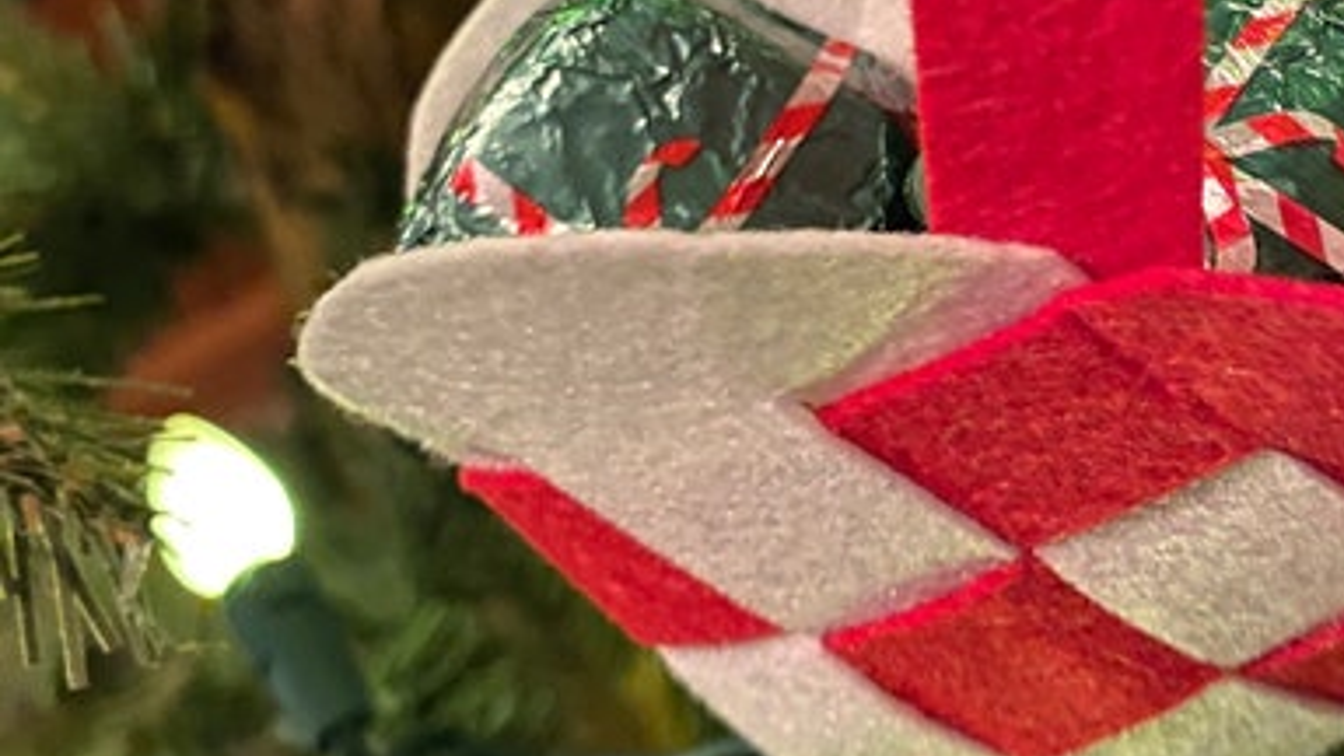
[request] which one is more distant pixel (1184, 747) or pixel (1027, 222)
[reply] pixel (1184, 747)
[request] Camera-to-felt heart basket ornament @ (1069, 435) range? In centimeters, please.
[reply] 19.8
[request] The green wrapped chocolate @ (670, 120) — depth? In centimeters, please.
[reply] 20.7
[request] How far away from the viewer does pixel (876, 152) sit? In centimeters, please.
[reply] 21.0
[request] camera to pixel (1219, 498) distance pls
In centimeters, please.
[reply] 20.1
